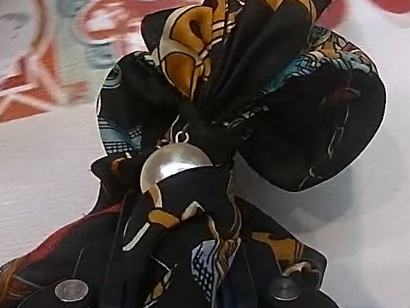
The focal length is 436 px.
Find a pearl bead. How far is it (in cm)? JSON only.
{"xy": [168, 172], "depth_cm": 9.4}
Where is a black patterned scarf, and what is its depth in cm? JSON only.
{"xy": [239, 66], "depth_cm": 10.2}
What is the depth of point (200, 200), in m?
0.09
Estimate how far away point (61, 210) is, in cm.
15.9
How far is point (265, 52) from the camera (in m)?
0.10
